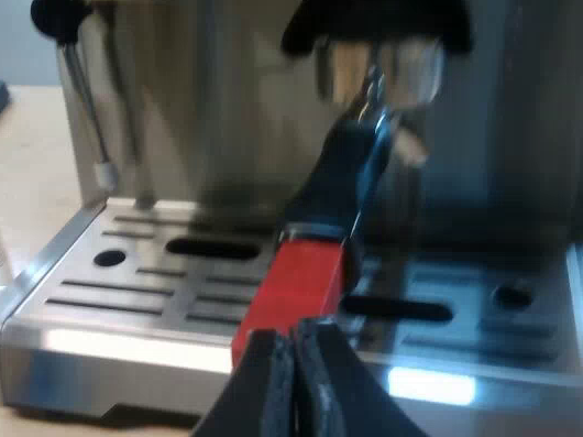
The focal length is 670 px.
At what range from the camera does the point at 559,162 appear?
0.360m

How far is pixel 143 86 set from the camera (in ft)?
1.293

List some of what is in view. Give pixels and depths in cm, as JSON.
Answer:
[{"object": "steam wand", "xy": [84, 87], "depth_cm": 39.0}]

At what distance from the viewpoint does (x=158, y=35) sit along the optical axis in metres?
0.377

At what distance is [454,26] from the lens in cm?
27.0

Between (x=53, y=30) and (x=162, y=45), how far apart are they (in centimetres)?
5.8

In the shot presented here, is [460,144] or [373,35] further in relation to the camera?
[460,144]

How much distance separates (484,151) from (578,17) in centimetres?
8.0

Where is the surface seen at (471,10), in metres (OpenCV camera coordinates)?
(0.088, -0.102, 0.332)

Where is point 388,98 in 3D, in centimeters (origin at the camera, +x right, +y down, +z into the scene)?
(4.1, -5.1, 28.4)

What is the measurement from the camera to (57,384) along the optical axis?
34.2cm

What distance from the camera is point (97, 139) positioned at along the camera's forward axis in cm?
40.2

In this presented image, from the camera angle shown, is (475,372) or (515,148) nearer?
(475,372)

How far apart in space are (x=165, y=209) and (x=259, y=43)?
12.7 cm

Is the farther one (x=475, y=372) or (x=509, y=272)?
(x=509, y=272)

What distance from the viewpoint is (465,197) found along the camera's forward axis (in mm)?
382

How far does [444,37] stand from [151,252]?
208 mm

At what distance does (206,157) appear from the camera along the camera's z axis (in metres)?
0.409
